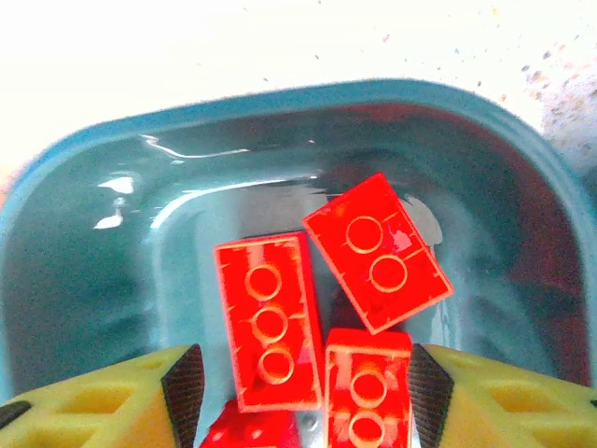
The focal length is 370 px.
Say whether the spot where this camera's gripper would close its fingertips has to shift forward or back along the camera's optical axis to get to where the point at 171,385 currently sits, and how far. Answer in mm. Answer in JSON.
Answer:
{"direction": "back", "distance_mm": 20}

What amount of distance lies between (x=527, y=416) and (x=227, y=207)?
0.429 ft

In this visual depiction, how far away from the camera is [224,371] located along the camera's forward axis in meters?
0.169

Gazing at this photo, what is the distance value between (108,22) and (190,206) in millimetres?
95

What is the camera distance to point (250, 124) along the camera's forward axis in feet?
0.350

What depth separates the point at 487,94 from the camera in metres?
0.143

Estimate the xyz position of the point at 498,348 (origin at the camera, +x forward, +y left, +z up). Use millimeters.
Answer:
(133, -73, -44)

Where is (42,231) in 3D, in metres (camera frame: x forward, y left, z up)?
(0.121, 0.086, -0.001)

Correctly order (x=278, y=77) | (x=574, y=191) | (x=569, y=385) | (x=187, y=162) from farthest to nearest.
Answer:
(x=278, y=77) → (x=187, y=162) → (x=574, y=191) → (x=569, y=385)

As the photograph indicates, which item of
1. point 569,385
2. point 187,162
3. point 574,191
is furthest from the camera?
point 187,162

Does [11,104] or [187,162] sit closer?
[187,162]

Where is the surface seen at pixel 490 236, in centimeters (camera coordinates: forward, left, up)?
(13.0, -6.8, -0.3)

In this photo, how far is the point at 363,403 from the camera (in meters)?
0.136

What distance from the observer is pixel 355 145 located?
132 mm

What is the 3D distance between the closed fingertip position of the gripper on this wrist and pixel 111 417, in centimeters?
4.7

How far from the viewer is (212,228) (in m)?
0.164

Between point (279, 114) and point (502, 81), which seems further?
point (502, 81)

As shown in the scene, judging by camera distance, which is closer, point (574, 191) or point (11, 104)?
point (574, 191)

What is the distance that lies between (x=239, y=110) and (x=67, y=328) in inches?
4.11

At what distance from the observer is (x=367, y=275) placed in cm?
13.2

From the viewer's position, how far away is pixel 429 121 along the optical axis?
10.3 centimetres

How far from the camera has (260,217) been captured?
0.160m

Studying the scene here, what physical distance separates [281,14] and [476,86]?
0.086 metres

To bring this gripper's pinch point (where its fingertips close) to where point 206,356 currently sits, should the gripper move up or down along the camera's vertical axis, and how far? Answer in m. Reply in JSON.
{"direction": "down", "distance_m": 0.025}

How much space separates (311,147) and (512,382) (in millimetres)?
95

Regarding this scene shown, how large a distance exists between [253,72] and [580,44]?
12.9 centimetres

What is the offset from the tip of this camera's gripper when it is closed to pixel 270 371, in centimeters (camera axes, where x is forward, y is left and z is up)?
(5.0, 1.3, -2.2)
